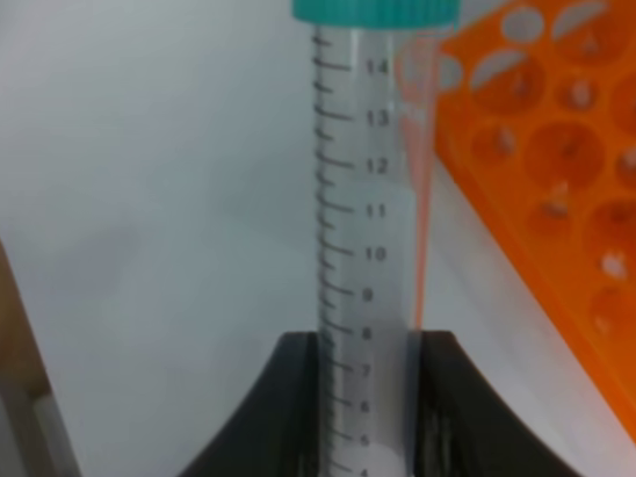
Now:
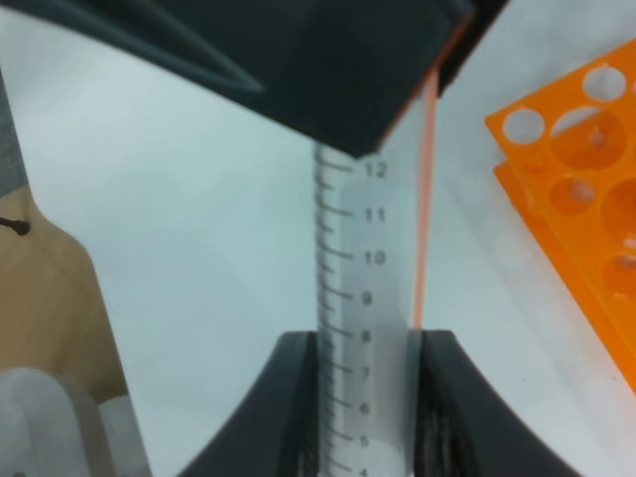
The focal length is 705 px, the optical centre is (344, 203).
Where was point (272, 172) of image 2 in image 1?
[184, 141]
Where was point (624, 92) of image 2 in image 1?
[542, 32]
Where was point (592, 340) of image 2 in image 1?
[523, 293]
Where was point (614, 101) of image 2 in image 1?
[532, 42]
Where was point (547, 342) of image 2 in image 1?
[478, 299]
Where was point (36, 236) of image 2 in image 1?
out of view
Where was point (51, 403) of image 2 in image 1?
out of view
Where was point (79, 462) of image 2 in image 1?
[13, 464]
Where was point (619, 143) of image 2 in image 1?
[538, 85]
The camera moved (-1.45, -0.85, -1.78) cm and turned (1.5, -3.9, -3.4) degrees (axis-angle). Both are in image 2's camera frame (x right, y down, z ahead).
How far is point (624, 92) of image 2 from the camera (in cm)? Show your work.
In image 1: (542, 32)
Lens distortion: small
Corrected for the turn = (542, 32) rotated by (-1.5, 3.9, 3.4) degrees = (603, 61)
Disparity in y = 61 − 92 = -31 px
Pixels from centre = 61 − 203 = -142 px
Depth = (focal length × move down − pixels from centre × move ahead) ÷ disparity = (705 × (-0.85) − (-142) × (-1.78)) ÷ (-31) = (-599.25 − 252.76) ÷ (-31) = -852.01 ÷ (-31) = 27.5 cm
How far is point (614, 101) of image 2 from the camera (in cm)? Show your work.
In image 1: (532, 42)
Lens distortion: small
Corrected for the turn = (532, 42) rotated by (-1.5, 3.9, 3.4) degrees = (592, 71)
Disparity in y = 71 − 101 = -30 px
Pixels from centre = 71 − 203 = -132 px
Depth = (focal length × move down − pixels from centre × move ahead) ÷ disparity = (705 × (-0.85) − (-132) × (-1.78)) ÷ (-30) = (-599.25 − 234.96) ÷ (-30) = -834.21 ÷ (-30) = 27.8 cm
